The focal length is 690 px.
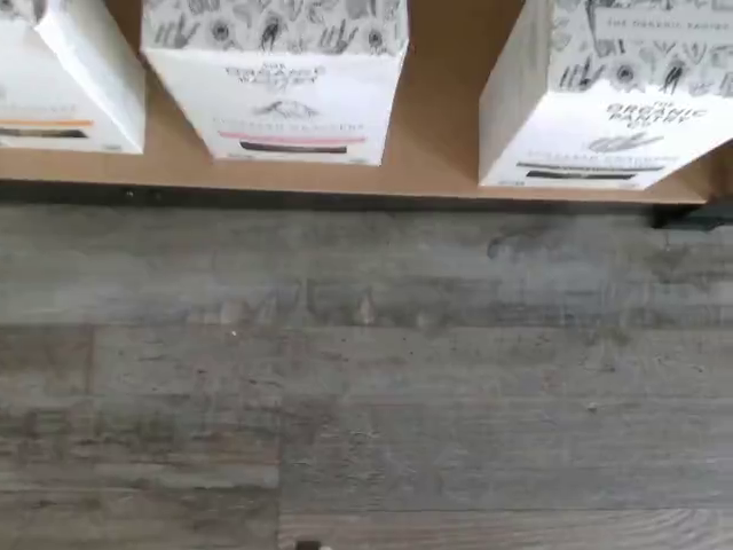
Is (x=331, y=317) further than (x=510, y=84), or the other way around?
(x=331, y=317)

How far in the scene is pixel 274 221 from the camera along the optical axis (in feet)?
1.855

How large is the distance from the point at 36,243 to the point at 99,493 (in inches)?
7.94

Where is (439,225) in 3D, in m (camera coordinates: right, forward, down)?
(0.052, 0.572, -0.052)

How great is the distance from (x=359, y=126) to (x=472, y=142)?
4.78 inches

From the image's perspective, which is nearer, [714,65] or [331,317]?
[714,65]

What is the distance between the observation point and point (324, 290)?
0.560 m

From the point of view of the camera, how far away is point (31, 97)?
394 mm

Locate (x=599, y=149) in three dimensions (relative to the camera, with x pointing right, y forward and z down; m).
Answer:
(0.130, 0.405, -0.080)

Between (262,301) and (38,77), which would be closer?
(38,77)

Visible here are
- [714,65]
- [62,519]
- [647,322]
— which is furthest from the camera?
[647,322]

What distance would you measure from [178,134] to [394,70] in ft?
0.716

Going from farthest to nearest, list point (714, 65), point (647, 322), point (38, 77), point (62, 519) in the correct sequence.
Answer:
point (647, 322) → point (62, 519) → point (38, 77) → point (714, 65)

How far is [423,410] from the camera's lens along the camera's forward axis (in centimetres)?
55.0

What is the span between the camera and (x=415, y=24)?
1.685 ft

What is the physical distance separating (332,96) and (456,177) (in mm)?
159

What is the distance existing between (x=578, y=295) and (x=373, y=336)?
0.173 meters

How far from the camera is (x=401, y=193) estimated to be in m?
0.503

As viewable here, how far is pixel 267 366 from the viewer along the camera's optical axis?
1.800 ft

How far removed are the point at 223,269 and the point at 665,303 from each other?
0.363 metres

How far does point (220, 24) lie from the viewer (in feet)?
1.048

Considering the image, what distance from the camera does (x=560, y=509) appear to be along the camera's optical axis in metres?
0.546

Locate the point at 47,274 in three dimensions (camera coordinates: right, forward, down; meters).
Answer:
(-0.260, 0.550, -0.010)
